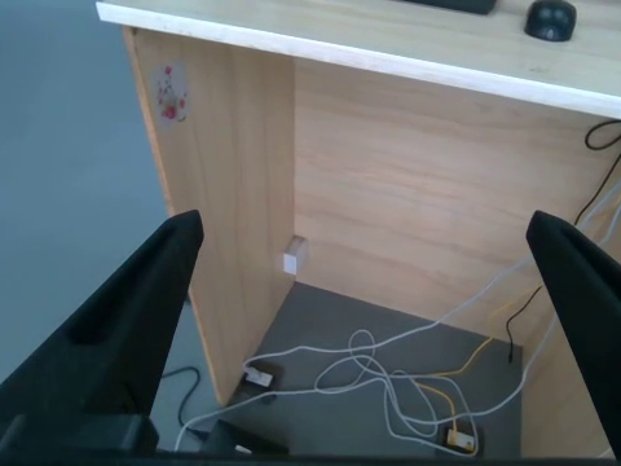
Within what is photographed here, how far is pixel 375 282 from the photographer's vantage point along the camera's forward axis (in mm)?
1267

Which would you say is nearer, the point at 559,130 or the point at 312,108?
the point at 559,130

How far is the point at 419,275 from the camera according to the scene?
1186 mm

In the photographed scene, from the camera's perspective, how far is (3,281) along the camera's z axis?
138.2cm

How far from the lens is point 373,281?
4.156 ft

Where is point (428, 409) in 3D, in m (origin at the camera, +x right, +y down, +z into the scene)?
(0.312, 0.462, 1.093)

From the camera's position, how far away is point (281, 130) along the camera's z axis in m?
0.945

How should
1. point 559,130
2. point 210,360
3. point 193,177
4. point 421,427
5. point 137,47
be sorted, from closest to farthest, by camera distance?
point 137,47
point 193,177
point 559,130
point 210,360
point 421,427

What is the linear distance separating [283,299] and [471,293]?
1.819 ft

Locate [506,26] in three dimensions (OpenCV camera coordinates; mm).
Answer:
(216, -226, 457)

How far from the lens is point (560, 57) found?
38.5 centimetres

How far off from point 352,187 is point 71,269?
3.125 ft

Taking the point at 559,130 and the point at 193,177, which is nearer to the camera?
the point at 193,177

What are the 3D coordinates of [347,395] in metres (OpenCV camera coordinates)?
(0.102, 0.433, 1.132)

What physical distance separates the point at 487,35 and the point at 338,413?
37.70 inches

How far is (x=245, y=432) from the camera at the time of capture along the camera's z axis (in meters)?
1.061

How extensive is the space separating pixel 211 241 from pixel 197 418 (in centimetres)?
55.0

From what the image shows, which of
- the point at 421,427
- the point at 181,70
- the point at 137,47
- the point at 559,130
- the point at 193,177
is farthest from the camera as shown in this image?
the point at 421,427

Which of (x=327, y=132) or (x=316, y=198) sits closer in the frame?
(x=327, y=132)

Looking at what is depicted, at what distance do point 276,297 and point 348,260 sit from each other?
234 mm

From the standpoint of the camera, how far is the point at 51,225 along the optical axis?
153.9 cm

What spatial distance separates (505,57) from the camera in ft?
1.219

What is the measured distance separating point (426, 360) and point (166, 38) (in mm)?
1017
